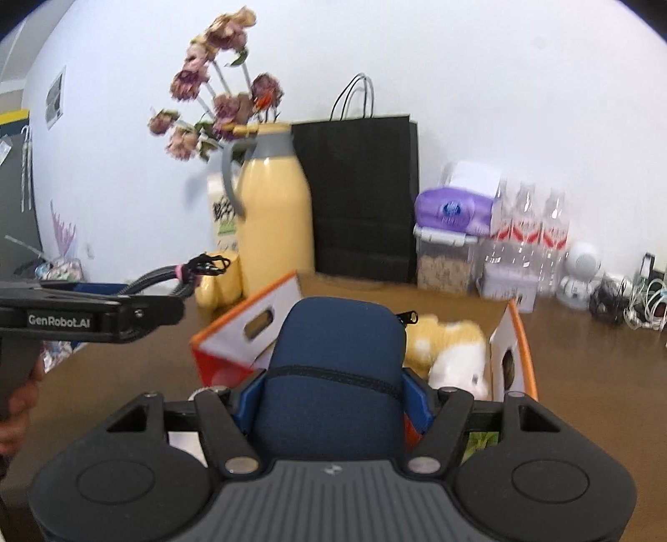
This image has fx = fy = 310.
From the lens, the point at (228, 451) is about 6.1 centimeters away.
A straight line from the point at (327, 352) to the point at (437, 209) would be 43.7 centimeters long.
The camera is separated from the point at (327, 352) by 12.4 centimeters.
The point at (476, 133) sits 50.7 centimeters from the camera.
